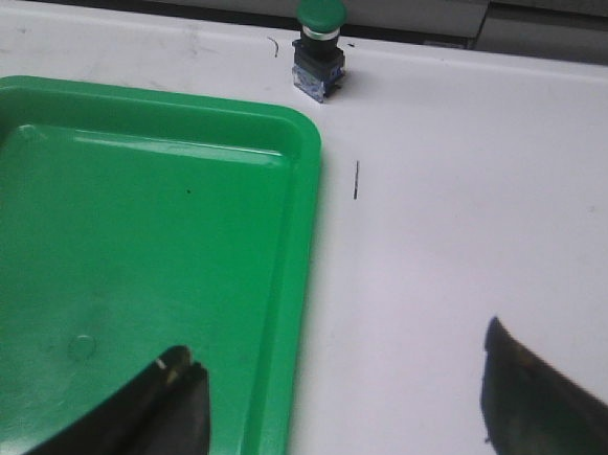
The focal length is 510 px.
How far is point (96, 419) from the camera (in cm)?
8.2
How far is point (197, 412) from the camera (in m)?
0.11
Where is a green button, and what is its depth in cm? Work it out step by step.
Position in the image: (317, 18)
Opposite edges: (297, 16), (345, 16)
Size in pixels = 345 - 297 = 48 px
Actual size ~ 3.6 cm
Depth = focal length * actual size / size in pixels = 510 * 3.6 / 48 = 38.2 cm
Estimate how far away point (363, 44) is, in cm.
48.6
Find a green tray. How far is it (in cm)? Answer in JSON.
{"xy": [157, 209], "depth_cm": 37.2}
